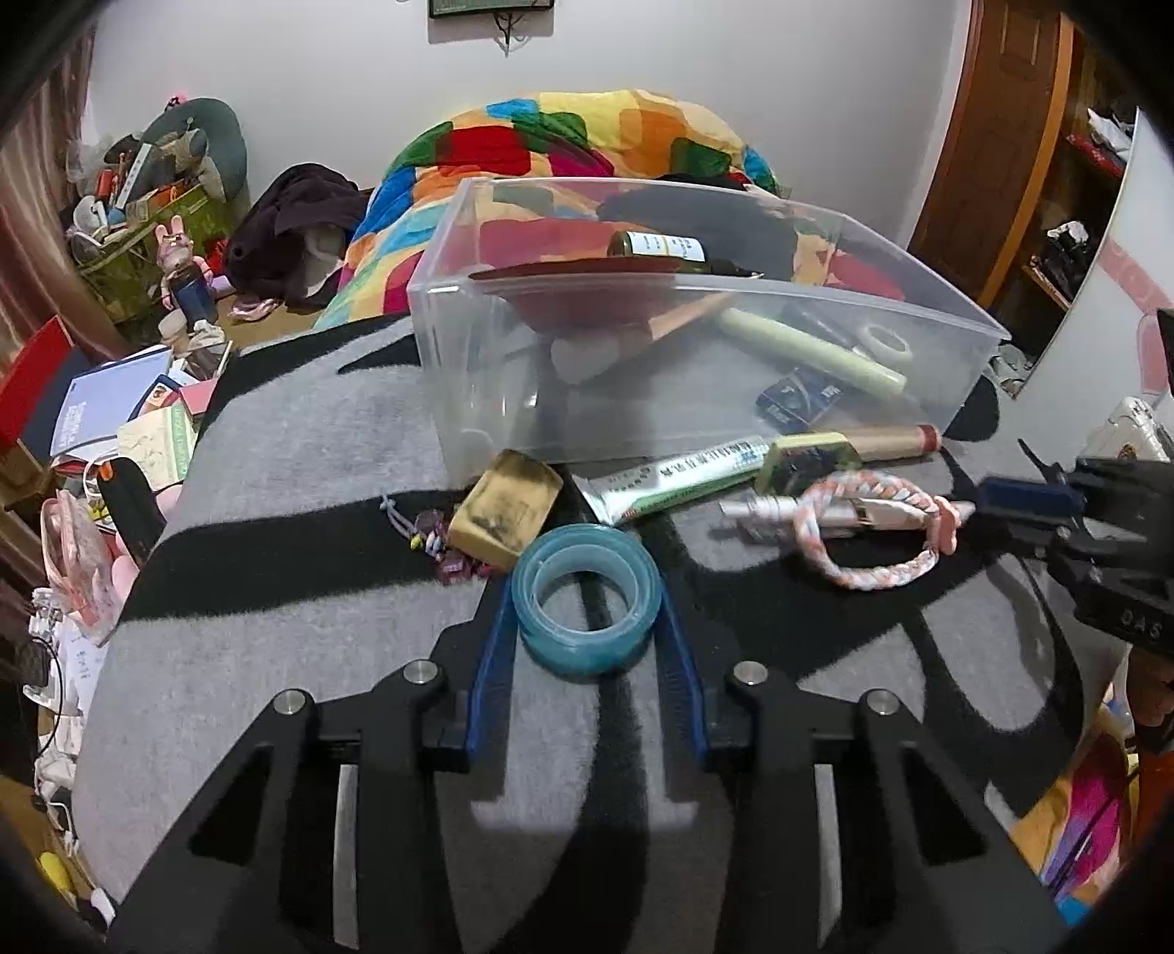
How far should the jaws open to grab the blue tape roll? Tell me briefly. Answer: 3.7 centimeters or so.
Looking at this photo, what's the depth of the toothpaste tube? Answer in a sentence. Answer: The depth is 14.2 centimeters.
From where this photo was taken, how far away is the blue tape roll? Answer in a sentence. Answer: The camera is 12.2 centimeters from the blue tape roll.
